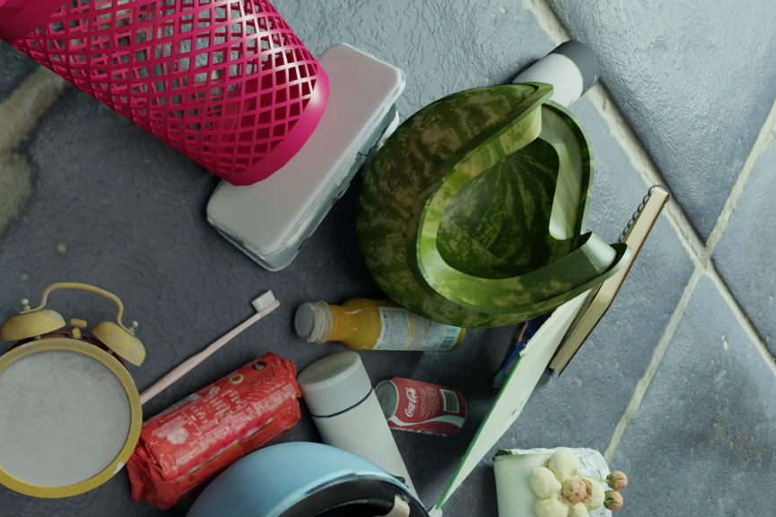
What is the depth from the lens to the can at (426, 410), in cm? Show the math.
Edge pixels: (377, 399), (467, 411)
Physical size across the line of sight ≈ 9.5 cm
Apparent size = √((467 - 377)² + (411 - 399)²) = 91 px
Focal length ≈ 820 px
Distance from the camera = focal length × physical size / apparent size = 820 × 9.5 / 91 = 85.6 cm
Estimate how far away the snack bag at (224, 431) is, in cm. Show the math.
Edge pixels: (130, 483), (296, 373)
Physical size across the line of sight ≈ 17.2 cm
Apparent size = √((296 - 130)² + (483 - 373)²) = 199 px
Distance from the camera = focal length × physical size / apparent size = 820 × 17.2 / 199 = 70.9 cm
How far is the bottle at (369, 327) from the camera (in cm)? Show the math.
Edge pixels: (294, 327), (466, 331)
Physical size across the line of sight ≈ 17.4 cm
Apparent size = √((466 - 294)² + (331 - 327)²) = 172 px
Distance from the camera = focal length × physical size / apparent size = 820 × 17.4 / 172 = 83.0 cm
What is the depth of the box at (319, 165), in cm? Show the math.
Edge pixels: (382, 60), (236, 247)
Physical size across the line of sight ≈ 20.7 cm
Apparent size = √((382 - 236)² + (247 - 60)²) = 237 px
Distance from the camera = focal length × physical size / apparent size = 820 × 20.7 / 237 = 71.6 cm
